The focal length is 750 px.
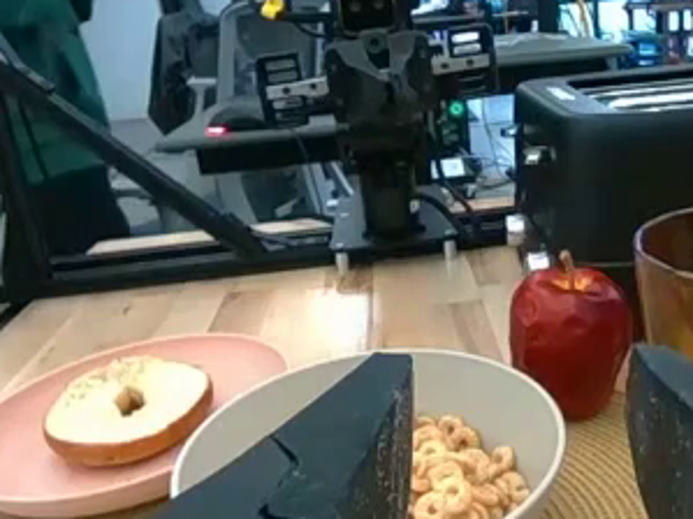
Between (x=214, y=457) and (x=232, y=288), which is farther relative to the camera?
(x=232, y=288)

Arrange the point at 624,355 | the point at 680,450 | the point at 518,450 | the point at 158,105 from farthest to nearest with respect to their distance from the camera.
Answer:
the point at 158,105
the point at 624,355
the point at 518,450
the point at 680,450

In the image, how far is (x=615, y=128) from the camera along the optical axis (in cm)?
47.8

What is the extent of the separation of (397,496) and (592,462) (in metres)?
0.337

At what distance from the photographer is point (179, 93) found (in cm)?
445.0

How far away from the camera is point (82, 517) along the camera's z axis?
1.364ft

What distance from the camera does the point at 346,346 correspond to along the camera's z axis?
1.938 ft

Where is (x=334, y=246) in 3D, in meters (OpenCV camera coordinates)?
(-0.009, -0.013, 0.765)

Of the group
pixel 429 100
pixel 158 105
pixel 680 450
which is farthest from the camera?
pixel 158 105

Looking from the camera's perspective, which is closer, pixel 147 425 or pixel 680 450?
pixel 680 450

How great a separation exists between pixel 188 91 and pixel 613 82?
13.130 ft

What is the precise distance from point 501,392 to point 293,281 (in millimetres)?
405

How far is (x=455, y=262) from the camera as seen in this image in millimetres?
735

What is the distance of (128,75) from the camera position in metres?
5.468

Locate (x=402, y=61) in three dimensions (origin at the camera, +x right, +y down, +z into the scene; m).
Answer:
(0.042, -0.146, 0.551)

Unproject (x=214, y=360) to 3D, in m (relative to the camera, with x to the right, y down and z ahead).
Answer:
(-0.092, 0.072, 0.562)

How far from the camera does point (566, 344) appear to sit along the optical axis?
0.407m

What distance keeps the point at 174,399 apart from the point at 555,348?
23.4 cm

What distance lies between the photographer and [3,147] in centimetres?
74.6

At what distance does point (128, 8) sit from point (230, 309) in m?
5.129

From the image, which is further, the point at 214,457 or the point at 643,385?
the point at 214,457

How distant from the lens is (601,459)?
1.305 feet

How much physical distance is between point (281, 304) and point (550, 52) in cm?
76.2
